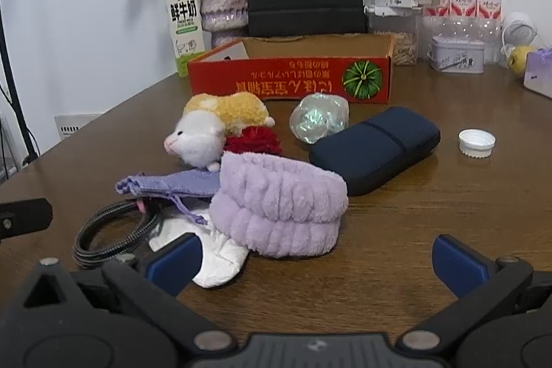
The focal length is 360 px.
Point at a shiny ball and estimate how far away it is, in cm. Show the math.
Pixel: (320, 117)
Opposite edges: (290, 129), (347, 102)
Size in the image = √((347 - 290)² + (129 - 102)²) = 63 px
Real size ≈ 6.6 cm
Distance from the camera = focal length × real size / size in the image = 360 × 6.6 / 63 = 37.7 cm
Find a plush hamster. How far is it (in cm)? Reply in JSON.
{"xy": [217, 126], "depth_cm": 35.6}
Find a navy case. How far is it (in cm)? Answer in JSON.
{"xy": [375, 148], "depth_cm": 32.3}
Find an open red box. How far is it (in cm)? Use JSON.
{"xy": [289, 81], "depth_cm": 52.1}
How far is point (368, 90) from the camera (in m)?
0.504
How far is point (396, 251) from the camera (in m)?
0.245
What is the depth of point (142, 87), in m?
1.007
